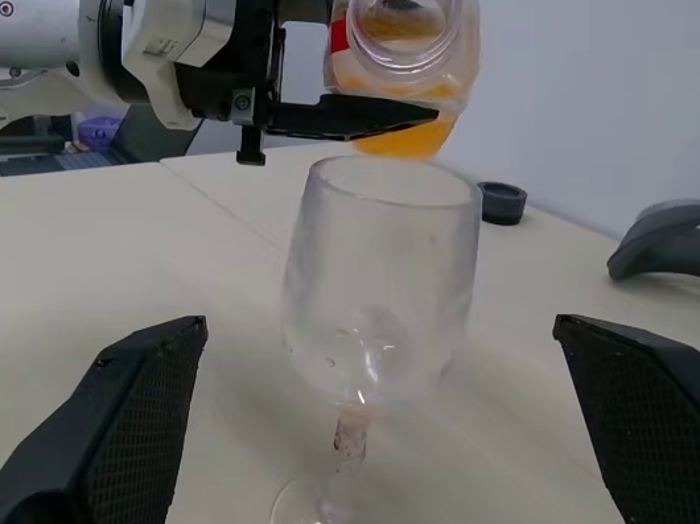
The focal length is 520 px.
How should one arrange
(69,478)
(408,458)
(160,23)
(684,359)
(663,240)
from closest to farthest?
(69,478) → (684,359) → (160,23) → (408,458) → (663,240)

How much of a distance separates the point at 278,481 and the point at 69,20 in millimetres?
228

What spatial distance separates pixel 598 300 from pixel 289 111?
0.38 metres

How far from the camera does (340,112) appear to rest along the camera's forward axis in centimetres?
20.6

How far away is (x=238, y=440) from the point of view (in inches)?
11.16

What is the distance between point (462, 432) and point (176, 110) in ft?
0.77

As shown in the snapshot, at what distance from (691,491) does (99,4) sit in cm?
23.5

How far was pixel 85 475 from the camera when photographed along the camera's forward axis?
0.06m

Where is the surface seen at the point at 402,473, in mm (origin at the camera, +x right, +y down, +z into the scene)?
(28, 114, 276)

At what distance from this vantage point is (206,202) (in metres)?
0.60

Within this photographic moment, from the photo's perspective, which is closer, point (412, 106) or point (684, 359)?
point (684, 359)

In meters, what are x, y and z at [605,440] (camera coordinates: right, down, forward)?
(0.042, 0.029, 0.085)

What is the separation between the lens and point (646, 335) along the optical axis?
0.08 metres

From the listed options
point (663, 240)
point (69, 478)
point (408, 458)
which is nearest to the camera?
point (69, 478)

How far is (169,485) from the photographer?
0.261 feet

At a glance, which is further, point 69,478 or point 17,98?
point 17,98

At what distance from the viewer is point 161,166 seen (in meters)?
0.69

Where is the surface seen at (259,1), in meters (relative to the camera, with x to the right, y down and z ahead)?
(-0.034, -0.097, 0.197)

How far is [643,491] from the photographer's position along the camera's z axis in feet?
0.25

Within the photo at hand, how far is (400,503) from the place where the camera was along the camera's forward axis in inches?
10.20

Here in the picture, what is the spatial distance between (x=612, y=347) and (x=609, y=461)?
1.8 cm

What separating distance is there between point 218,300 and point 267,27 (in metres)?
0.25

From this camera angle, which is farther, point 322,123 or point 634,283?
point 634,283
